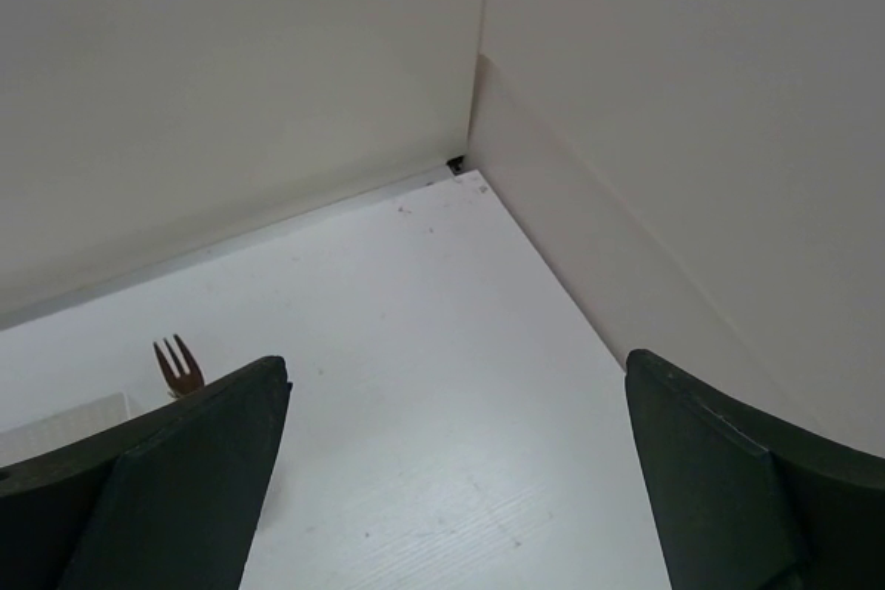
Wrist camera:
left or right of the jaws: the dark fork seen at x=182, y=380
Left
What's the distance to the dark fork seen at x=182, y=380 from the camera position?
16.5 inches
